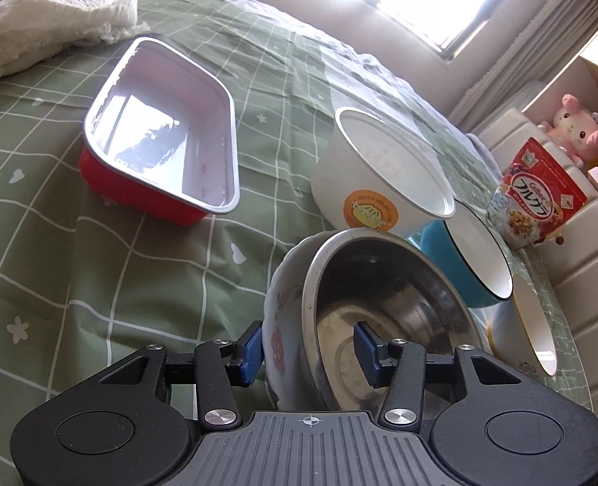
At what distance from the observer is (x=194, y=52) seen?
34.3cm

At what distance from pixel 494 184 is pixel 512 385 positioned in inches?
44.56

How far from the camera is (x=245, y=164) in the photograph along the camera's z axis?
27.6 cm

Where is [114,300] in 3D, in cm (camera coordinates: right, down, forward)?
(-9.7, 2.9, 13.7)

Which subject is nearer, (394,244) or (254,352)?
(254,352)

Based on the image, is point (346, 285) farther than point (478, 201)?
No

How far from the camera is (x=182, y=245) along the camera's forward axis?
0.187 m

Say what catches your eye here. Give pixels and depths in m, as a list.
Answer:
- floral bowl (278,311): 0.133 m
- steel bowl (391,307): 0.212 m
- bed (105,270): 0.140 m

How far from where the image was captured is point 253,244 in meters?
0.221

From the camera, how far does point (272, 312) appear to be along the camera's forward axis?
13.1 centimetres

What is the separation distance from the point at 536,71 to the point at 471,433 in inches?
100.65

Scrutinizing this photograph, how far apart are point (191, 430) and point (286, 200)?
23.4 cm

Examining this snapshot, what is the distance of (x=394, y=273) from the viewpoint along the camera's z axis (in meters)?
0.208

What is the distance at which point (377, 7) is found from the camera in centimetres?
157.7

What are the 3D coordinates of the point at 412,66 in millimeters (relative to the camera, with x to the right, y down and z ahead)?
(794, -1270, 1817)

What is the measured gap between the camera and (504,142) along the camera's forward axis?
1149 mm

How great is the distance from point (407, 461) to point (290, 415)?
1.10 inches

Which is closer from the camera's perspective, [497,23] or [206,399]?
[206,399]
